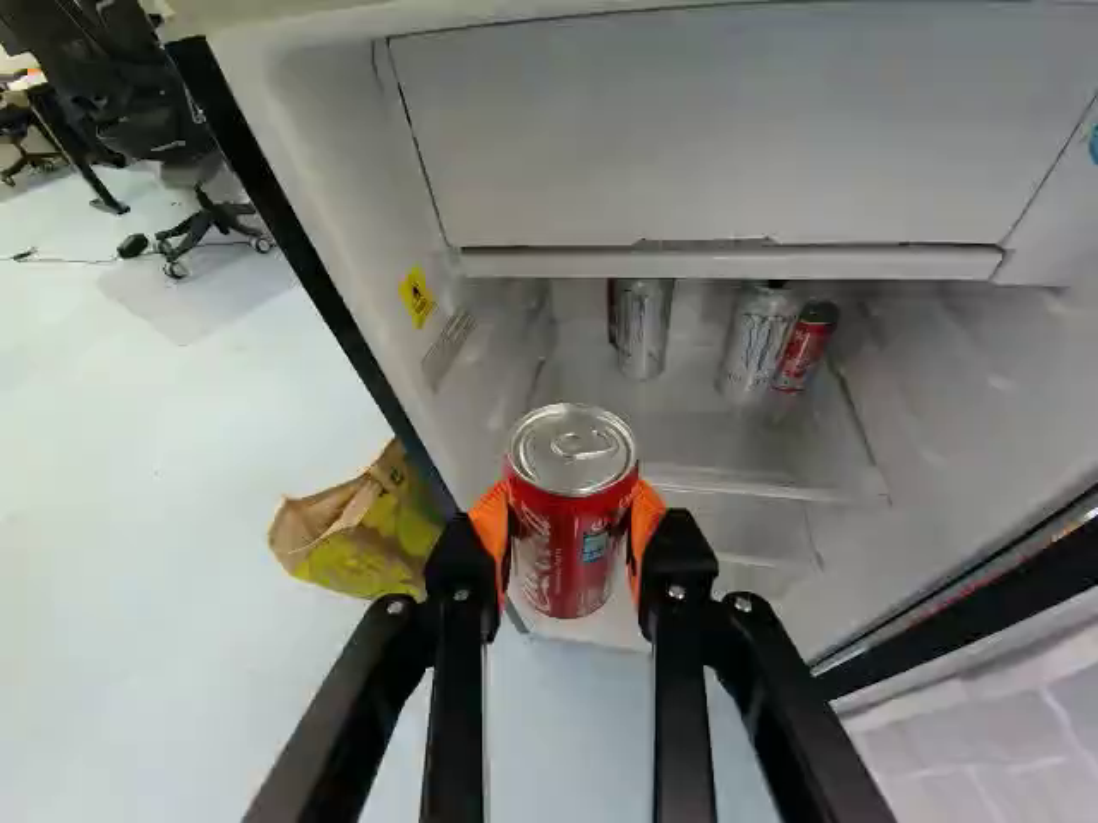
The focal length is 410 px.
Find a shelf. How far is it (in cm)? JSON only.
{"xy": [723, 444], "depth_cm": 64.5}
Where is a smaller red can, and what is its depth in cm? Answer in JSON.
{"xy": [807, 350], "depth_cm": 45.3}
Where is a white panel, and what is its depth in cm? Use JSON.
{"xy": [723, 139], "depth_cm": 20.1}
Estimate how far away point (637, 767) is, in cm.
58.4
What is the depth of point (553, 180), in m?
0.230
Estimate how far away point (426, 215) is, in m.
0.258
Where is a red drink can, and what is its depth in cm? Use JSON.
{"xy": [570, 546], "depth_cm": 15.9}
